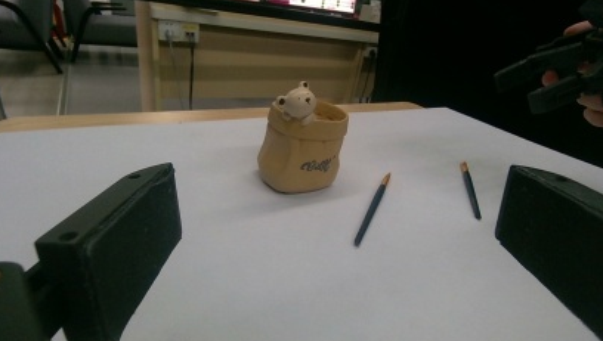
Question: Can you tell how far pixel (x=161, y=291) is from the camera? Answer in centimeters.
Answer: Roughly 19.6 cm

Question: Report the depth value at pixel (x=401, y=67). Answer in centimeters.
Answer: Roughly 154.9 cm

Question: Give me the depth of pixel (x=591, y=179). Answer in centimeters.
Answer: Roughly 47.5 cm

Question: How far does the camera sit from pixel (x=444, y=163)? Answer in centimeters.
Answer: Roughly 44.8 cm

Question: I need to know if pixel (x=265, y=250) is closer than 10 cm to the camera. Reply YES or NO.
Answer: NO

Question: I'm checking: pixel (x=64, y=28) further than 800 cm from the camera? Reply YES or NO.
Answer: NO

